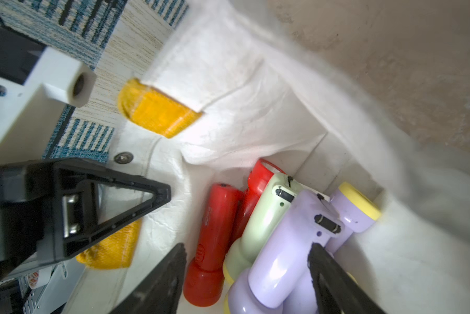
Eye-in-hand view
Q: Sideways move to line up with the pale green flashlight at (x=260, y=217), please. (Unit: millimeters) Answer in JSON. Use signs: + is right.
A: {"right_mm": 11}
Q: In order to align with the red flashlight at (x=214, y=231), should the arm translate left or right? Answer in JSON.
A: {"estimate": "left"}
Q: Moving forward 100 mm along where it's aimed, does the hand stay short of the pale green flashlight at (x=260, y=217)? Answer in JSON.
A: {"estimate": false}
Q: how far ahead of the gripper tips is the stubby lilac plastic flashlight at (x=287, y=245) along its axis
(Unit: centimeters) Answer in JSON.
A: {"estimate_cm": 2.7}
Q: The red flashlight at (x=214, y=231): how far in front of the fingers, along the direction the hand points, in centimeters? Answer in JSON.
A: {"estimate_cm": 7.8}
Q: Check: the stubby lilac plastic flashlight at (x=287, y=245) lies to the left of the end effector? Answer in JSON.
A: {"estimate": false}
